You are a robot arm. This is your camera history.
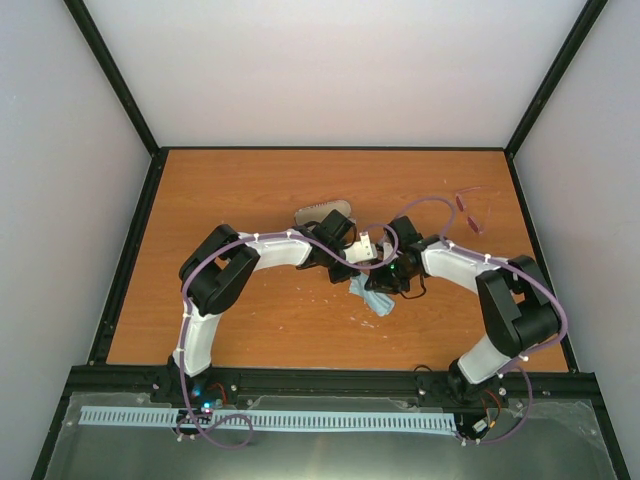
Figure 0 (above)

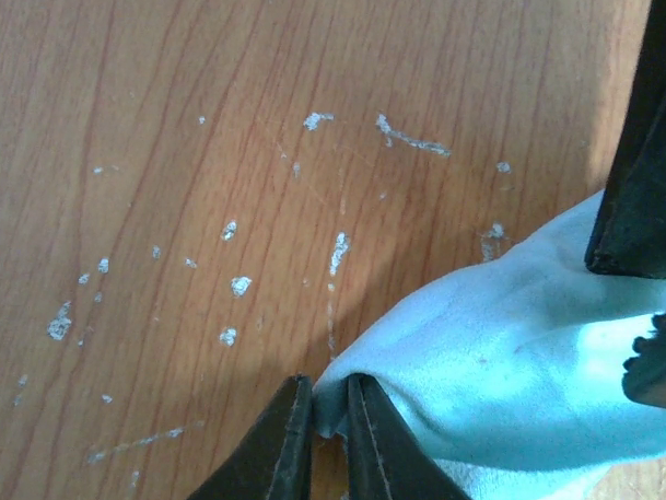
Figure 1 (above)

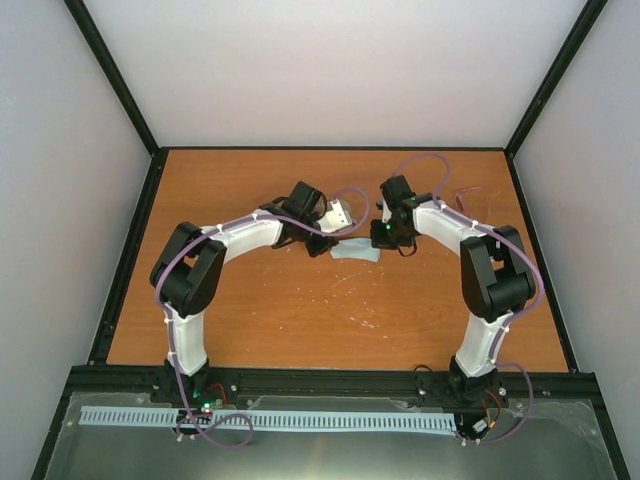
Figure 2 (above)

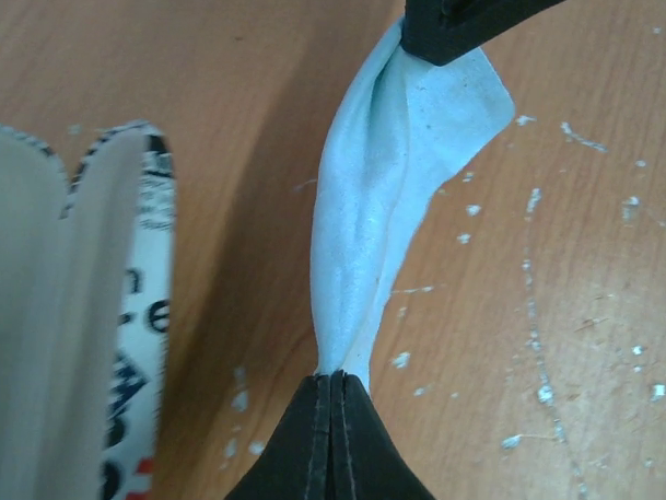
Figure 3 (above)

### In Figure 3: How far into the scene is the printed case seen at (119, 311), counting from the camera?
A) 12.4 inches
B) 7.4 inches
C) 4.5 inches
C

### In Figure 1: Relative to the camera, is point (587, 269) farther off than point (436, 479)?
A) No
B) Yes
B

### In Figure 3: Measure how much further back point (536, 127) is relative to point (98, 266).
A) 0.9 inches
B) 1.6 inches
B

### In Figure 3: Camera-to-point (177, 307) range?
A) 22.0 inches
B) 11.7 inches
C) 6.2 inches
C

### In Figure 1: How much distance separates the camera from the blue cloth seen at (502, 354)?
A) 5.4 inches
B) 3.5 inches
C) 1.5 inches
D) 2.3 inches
B

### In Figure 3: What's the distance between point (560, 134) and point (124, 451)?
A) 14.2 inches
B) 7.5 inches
B

